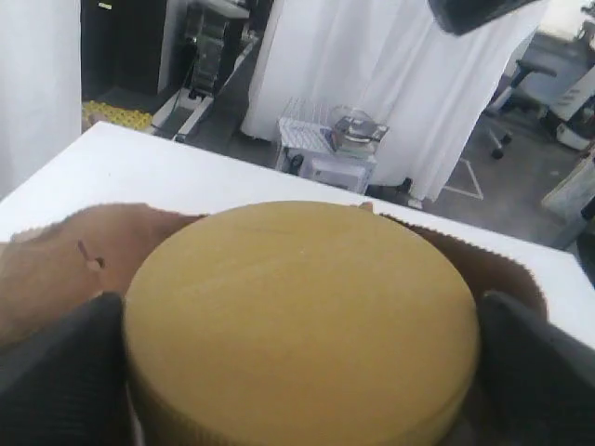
Identify whichever of the spot at pixel 285,27 and the spot at pixel 170,155 lies farther from the camera. The spot at pixel 285,27.
Not the pixel distance, the real one: how far is the spot at pixel 170,155 from the spot at pixel 285,27? Say it as you would aloud. One hundred forty-six centimetres.
What's the z-distance of the spot at pixel 466,375 from the camera? Say it as you would aloud. Eight centimetres.
Based on this photo, what's the distance between the spot at pixel 466,375 and the spot at pixel 225,84? Say it as you would aloud. Two hundred sixty-two centimetres.
I'd like the distance from the camera to the spot at pixel 87,34. Say it as you would aloud. One hundred ninety-three centimetres.
